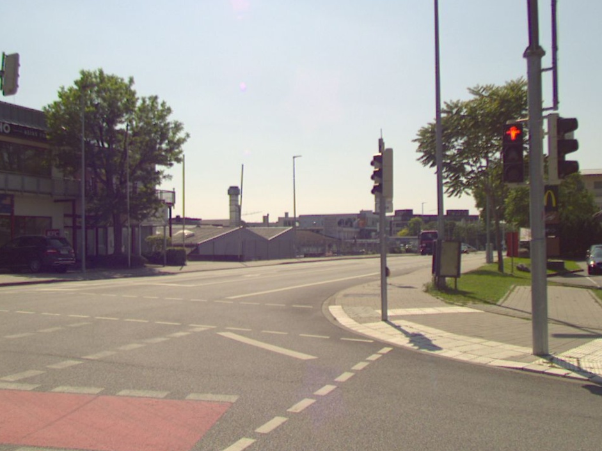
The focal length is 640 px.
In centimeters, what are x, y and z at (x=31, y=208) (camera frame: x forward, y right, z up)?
(3534, -1548, 94)

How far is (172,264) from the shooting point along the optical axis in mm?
39475

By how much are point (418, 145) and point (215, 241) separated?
27207 mm

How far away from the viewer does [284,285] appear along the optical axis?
69.1ft

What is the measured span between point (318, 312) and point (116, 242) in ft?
84.7

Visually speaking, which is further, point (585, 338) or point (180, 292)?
point (180, 292)

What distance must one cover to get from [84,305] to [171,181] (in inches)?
967

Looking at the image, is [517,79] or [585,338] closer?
[585,338]

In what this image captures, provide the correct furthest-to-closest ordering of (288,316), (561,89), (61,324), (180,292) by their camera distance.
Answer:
(180,292) → (288,316) → (61,324) → (561,89)

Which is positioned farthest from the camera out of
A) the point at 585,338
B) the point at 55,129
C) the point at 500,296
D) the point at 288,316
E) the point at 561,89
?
the point at 55,129

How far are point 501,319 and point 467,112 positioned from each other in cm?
2030

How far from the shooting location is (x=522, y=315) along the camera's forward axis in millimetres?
11817

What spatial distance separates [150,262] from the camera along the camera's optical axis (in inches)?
1569

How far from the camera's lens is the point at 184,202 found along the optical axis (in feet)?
134

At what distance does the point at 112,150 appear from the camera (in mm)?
35786

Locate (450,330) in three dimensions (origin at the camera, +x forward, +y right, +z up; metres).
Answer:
(10.47, 2.35, -1.63)

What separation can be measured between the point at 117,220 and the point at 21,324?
26.8m

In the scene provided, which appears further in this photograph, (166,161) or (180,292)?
(166,161)

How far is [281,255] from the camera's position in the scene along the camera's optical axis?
55481 millimetres

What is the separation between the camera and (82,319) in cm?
1130

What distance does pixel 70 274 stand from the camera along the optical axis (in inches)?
1202

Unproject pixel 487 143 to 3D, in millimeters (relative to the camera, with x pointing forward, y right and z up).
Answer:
(31610, 8907, 3842)

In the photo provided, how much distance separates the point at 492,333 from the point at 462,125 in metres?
20.1
